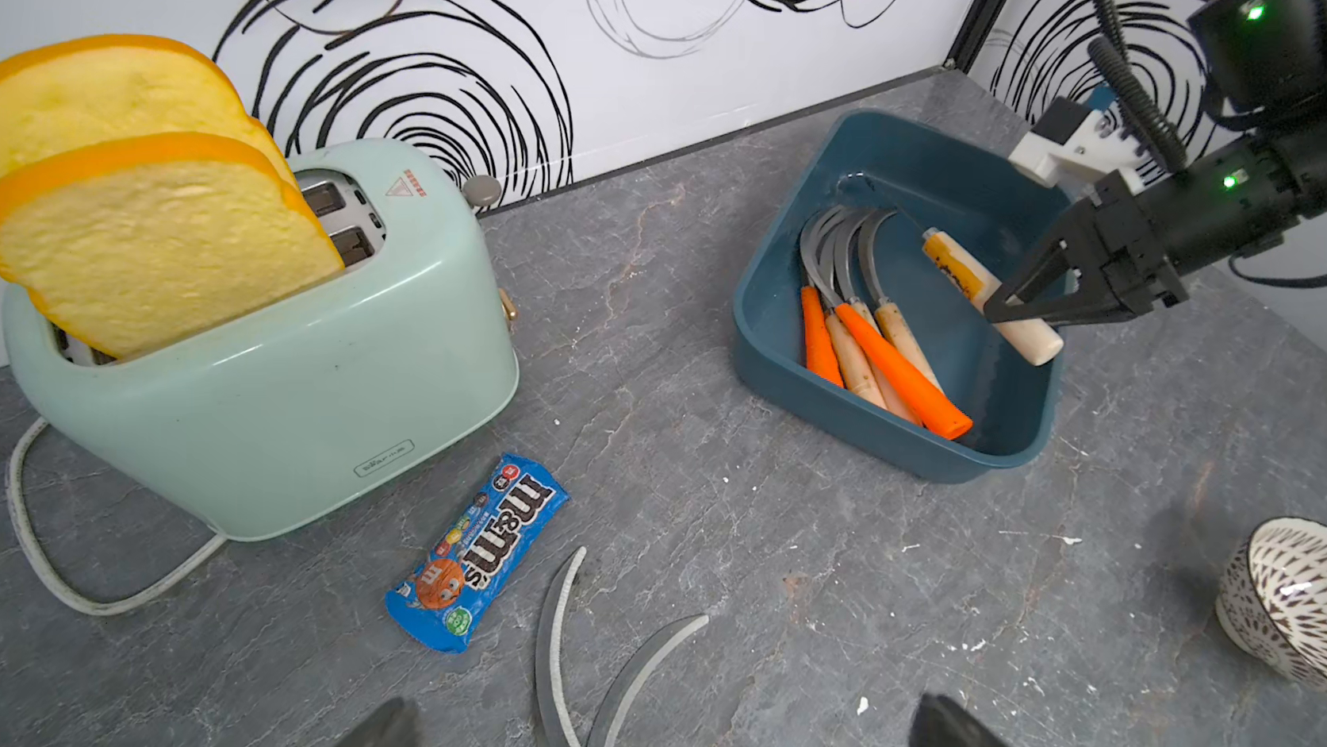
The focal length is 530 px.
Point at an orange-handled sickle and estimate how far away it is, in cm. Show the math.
Position in the image: (919, 394)
Edge pixels: (842, 322), (961, 435)
Apparent span = √((961 − 842)² + (435 − 322)²) = 164 px
Real span ≈ 12.9 cm
Depth = focal length × real span / apparent span = 530 × 12.9 / 164 = 41.7 cm
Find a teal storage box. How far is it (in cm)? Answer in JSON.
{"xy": [887, 163], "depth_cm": 58.2}
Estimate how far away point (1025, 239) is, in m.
0.555
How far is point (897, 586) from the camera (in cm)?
39.1
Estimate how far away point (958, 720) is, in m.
0.082
